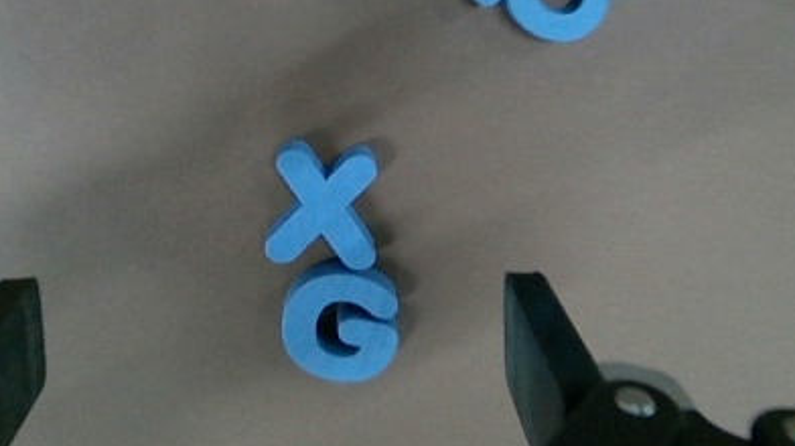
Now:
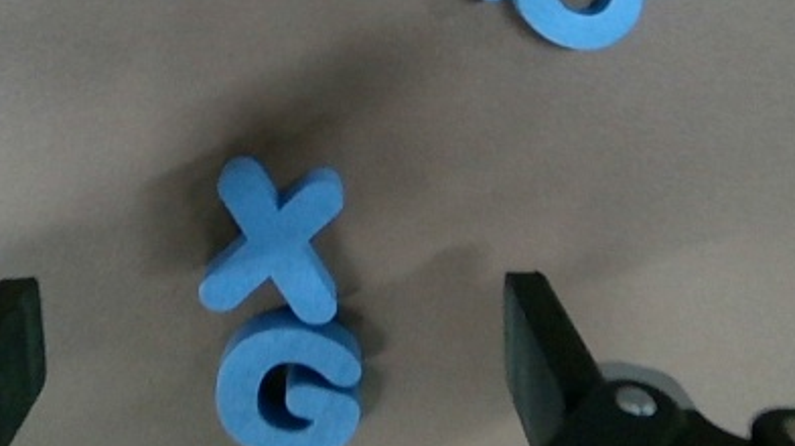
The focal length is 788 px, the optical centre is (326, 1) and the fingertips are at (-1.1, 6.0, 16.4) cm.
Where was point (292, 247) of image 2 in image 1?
[337, 209]
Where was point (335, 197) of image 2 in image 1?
[370, 168]
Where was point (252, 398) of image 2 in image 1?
[311, 331]
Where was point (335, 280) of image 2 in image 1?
[373, 234]
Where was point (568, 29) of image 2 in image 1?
[551, 26]
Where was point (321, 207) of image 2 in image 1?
[359, 177]
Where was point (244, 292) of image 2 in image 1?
[301, 247]
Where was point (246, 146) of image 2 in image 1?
[292, 125]
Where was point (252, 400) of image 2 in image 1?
[311, 333]
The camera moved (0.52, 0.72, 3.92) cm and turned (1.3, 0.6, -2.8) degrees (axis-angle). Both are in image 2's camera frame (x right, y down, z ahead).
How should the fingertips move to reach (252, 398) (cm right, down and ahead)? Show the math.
Same point in image 1: (311, 331)
Lens distortion: small
Without the rotation = (311, 331) rotated by (-1.3, -0.6, 2.8) degrees = (286, 351)
Shift in y = 351 - 398 = -47 px
Pixels from centre = 351 - 1 = 350 px
Depth = (focal length × move down - pixels from centre × move ahead) / shift = (788 × 0.72 - 350 × 3.92) / (-47) = (567.36 - 1372) / (-47) = -804.64 / (-47) = 17.1 cm
Right of the camera = (x - centre x) × depth / focal length = (252 - 326) × 17.1 / 788 = -1.6 cm
Down from the camera = (y - centre y) × depth / focal length = (398 - 1) × 17.1 / 788 = 8.6 cm
Offset = (right, down, depth) - fingertips = (-1.6, 8.6, 17.1) - (-1.1, 6.0, 16.4) = (-0.5, 2.6, 0.7) cm
Would closing now pinch that exact spot? no
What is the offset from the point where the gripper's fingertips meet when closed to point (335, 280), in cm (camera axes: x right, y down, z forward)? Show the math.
Same point in image 1: (373, 234)
Lens distortion: small
Without the rotation = (373, 234) rotated by (-1.3, -0.6, 2.8) degrees = (353, 255)
Shift in y = 255 - 280 = -25 px
Pixels from centre = 255 - 1 = 254 px
Depth = (focal length × move down - pixels from centre × move ahead) / shift = (788 × 0.72 - 254 × 3.92) / (-25) = (567.36 - 995.68) / (-25) = -428.32 / (-25) = 17.1 cm
Right of the camera = (x - centre x) × depth / focal length = (335 - 326) × 17.1 / 788 = 0.2 cm
Down from the camera = (y - centre y) × depth / focal length = (280 - 1) × 17.1 / 788 = 6.1 cm
Offset = (right, down, depth) - fingertips = (0.2, 6.1, 17.1) - (-1.1, 6.0, 16.4) = (1.3, 0.1, 0.7) cm
Would closing now pinch that exact spot? maybe
